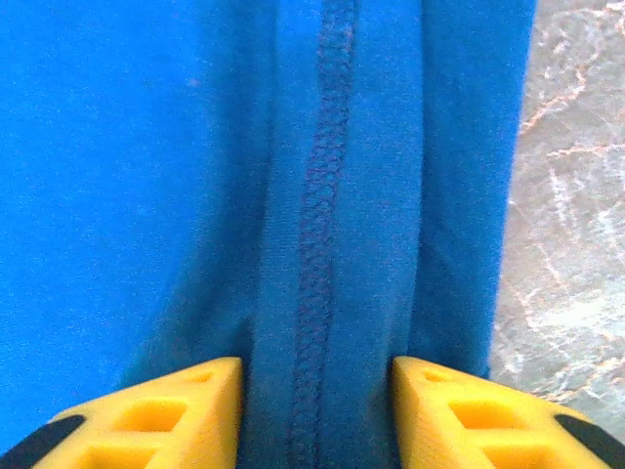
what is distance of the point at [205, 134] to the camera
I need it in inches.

Somewhere near 3.5 in.

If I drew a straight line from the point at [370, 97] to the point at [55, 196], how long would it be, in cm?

About 7.9 cm apart.

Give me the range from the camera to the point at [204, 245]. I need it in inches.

It's about 3.6 in away.

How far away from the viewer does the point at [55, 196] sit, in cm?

9.2 cm, roughly.

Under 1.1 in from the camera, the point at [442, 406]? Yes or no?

no

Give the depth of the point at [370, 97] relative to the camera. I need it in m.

The point at [370, 97] sits about 0.084 m away.

